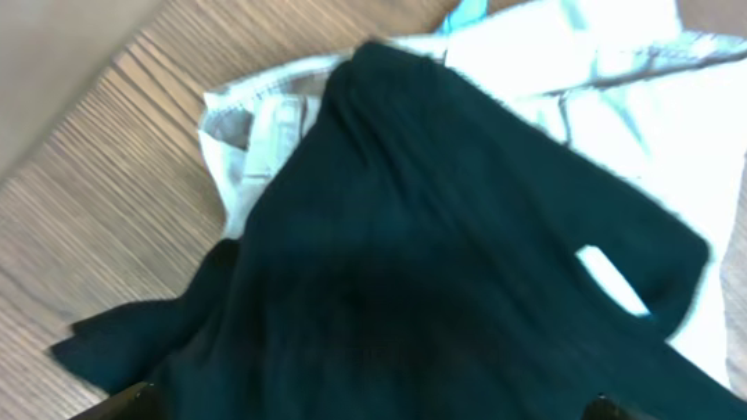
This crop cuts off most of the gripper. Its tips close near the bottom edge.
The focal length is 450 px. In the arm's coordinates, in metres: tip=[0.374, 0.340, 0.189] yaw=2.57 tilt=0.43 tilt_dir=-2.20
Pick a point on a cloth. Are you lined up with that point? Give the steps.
Cloth: pixel (642, 90)
Where the gripper would land: (367, 296)
Offset right in the picture ≈ 0.114 m
Offset up in the picture ≈ 0.100 m
Picture right, in the arm's axes = (cos(yaw), sin(yaw)) = (cos(2.57), sin(2.57)) = (-0.841, 0.541)
Picture up, in the arm's axes = (-sin(yaw), cos(yaw)) = (-0.541, -0.841)
Move = offset right × picture right + offset up × picture up = 0.114 × (-0.841, 0.541) + 0.100 × (-0.541, -0.841) = (-0.150, -0.022) m
New position = tip + move = (0.374, 0.340) + (-0.150, -0.022) = (0.224, 0.318) m
Distance to move = √((-0.150)² + (-0.022)²) = 0.152 m
Lined up (within 0.02 m)? 0.152 ≥ 0.02, so no
